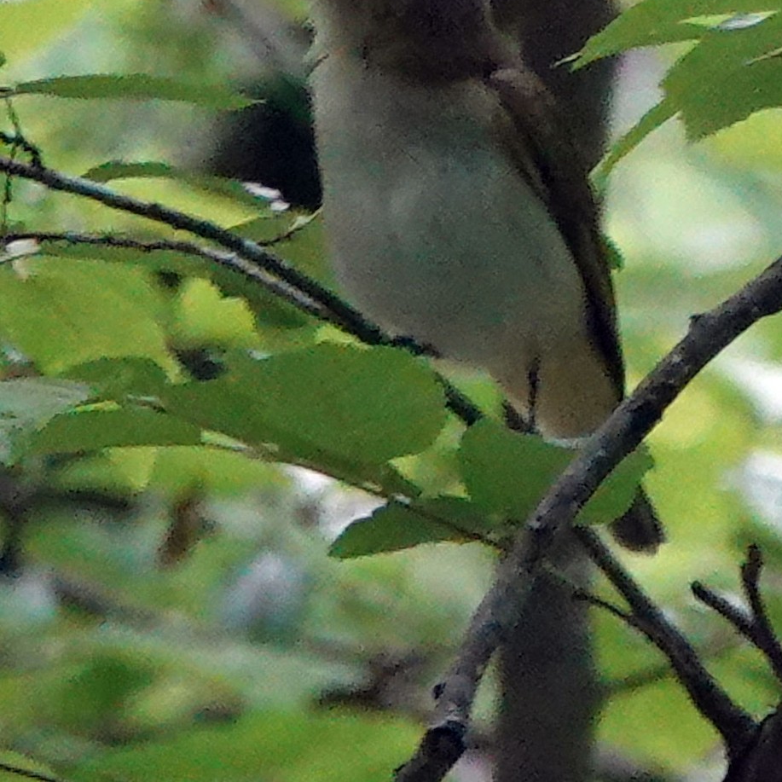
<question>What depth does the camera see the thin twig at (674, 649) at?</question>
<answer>38.2 cm</answer>
